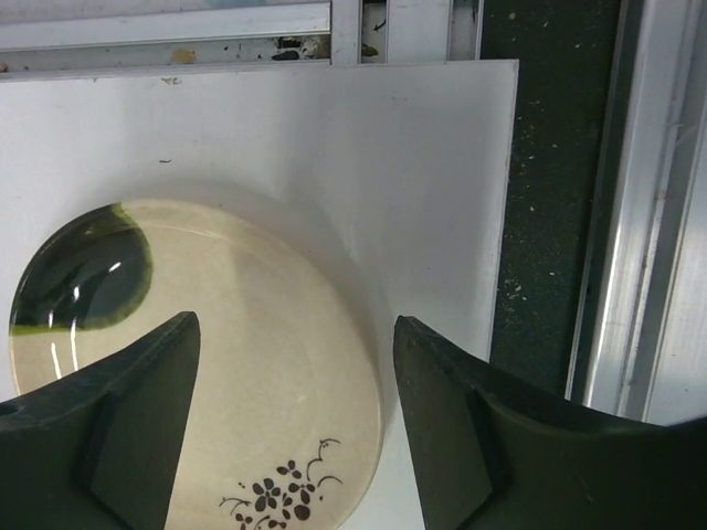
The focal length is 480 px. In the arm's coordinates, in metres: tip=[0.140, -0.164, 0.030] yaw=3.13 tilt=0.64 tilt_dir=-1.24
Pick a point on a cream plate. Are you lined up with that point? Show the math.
Cream plate: pixel (147, 260)
Going straight down, the gripper lands at: (314, 295)
Gap right in the image: about -0.064 m
Gap up in the image: about 0.010 m
Image right, in the arm's axes = (cos(yaw), sin(yaw)) = (cos(3.13), sin(3.13)) = (-1.000, 0.012)
Image up, in the arm's axes = (-sin(yaw), cos(yaw)) = (-0.012, -1.000)
Move = gap right * image right + gap up * image up = -0.064 * (-1.000, 0.012) + 0.010 * (-0.012, -1.000) = (0.064, -0.011) m
New position = tip + move = (0.140, -0.164) + (0.064, -0.011) = (0.204, -0.175) m
Distance to move = sqrt(0.064^2 + (-0.011)^2) = 0.065 m
Lined up (within 0.02 m)? 0.065 >= 0.02, so no
